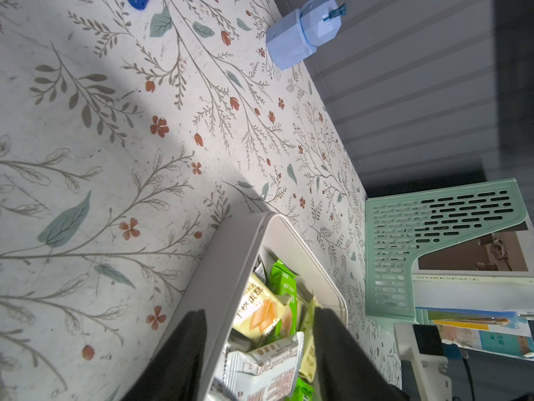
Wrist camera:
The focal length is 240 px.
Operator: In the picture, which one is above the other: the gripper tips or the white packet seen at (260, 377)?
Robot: In the picture, the gripper tips are above the white packet seen at (260, 377).
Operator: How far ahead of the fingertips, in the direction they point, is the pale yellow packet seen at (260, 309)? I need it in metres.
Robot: About 0.078 metres.
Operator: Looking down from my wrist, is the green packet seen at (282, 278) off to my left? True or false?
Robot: false
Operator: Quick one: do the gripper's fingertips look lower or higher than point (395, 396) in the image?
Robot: In the image, the gripper's fingertips appear higher than point (395, 396).
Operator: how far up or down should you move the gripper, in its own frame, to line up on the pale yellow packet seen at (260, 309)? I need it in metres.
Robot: Move 0.096 metres down.
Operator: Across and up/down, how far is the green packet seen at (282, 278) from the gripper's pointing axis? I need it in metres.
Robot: Move 0.027 metres right and 0.107 metres down.
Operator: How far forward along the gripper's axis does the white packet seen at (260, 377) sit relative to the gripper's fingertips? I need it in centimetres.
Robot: Still 4.2 centimetres.
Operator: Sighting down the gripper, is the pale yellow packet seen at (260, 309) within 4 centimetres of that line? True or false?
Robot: false
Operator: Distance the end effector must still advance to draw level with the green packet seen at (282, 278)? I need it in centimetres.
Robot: Still 12.1 centimetres.
